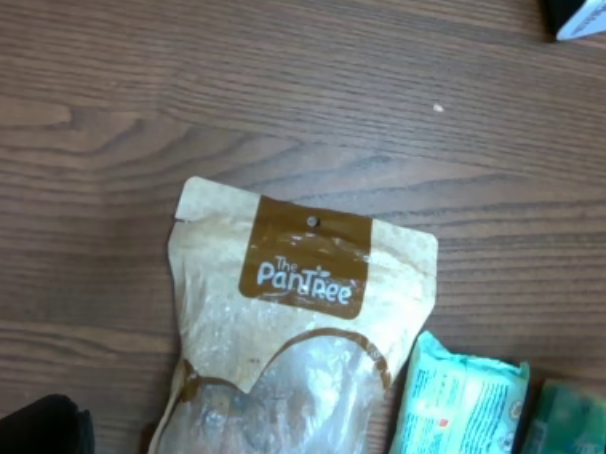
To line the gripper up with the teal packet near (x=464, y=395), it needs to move 0.076 metres right.
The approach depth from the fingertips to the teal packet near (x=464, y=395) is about 0.163 metres.
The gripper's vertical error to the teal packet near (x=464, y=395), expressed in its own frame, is 0.141 metres down.
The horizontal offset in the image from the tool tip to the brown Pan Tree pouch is 0.015 metres left.
